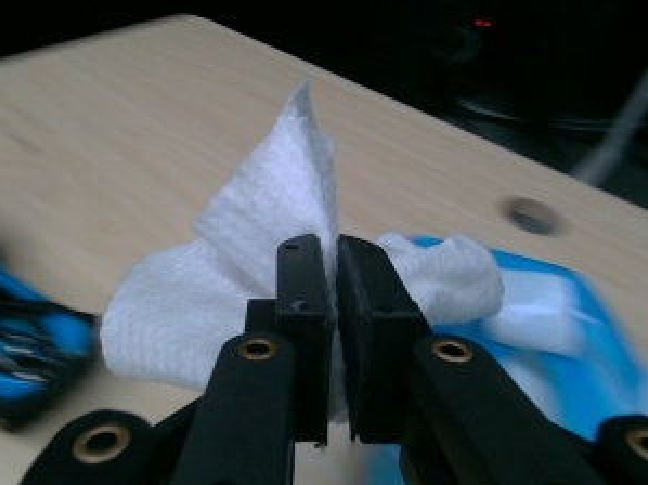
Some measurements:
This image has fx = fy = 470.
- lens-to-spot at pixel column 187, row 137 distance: 17.0 inches
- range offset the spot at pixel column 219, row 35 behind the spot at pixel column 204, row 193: 9.8 inches
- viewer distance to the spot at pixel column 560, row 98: 77.2 inches
